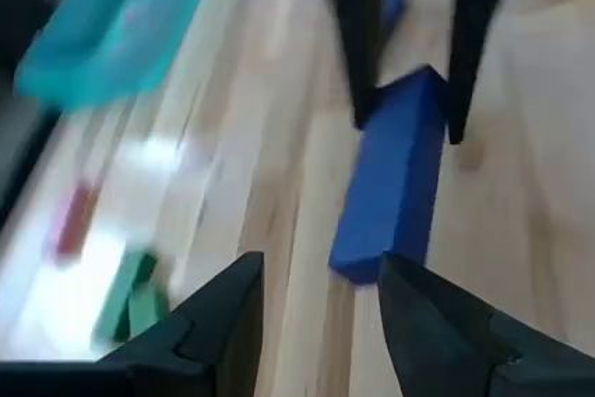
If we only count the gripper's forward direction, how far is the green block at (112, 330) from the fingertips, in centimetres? Approx. 16.1 centimetres.
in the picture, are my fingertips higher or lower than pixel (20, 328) The fingertips are higher in the picture.
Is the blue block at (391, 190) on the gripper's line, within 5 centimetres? Yep.
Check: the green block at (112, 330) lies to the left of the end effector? Yep.
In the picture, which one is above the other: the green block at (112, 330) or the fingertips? The fingertips appear above the green block at (112, 330) in the picture.
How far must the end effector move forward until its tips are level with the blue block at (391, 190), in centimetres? That'd be 2.7 centimetres.
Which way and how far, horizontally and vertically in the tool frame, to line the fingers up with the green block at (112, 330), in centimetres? Move the gripper 12.9 centimetres left and 13.6 centimetres down.
